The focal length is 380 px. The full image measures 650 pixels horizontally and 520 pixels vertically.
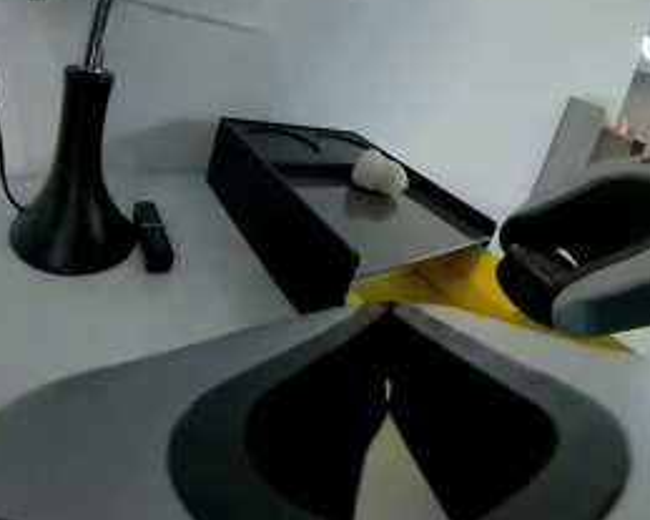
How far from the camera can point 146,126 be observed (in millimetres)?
382

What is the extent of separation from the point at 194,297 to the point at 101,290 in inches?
2.62

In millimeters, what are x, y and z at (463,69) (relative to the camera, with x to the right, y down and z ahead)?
(257, -345, 607)

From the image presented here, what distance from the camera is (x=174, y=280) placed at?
302mm

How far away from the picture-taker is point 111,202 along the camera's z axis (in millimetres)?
296

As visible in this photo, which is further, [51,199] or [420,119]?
[420,119]

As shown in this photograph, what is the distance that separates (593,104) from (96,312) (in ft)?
4.287

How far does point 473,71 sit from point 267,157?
511 mm

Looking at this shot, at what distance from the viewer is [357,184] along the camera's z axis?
0.401m

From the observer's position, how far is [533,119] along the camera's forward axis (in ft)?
2.936

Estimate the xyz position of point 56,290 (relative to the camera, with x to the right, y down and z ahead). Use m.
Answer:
(-0.185, 0.032, 0.252)

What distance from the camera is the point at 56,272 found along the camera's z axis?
0.261 metres

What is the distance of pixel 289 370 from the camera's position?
0.084 metres

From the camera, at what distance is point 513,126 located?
84.4 centimetres

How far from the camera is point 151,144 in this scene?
398 mm

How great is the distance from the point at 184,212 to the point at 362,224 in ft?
0.586

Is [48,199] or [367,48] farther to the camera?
[367,48]

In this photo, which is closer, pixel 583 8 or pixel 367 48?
pixel 367 48

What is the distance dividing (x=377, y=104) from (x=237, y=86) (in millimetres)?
235

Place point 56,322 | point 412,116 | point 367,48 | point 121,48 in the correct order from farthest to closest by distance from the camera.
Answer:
point 412,116 > point 367,48 > point 121,48 > point 56,322

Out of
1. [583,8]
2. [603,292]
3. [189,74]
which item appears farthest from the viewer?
[583,8]

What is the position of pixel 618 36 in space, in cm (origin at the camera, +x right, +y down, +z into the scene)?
(117.1, -80.6, 103.4)

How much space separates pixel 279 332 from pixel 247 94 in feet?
1.284
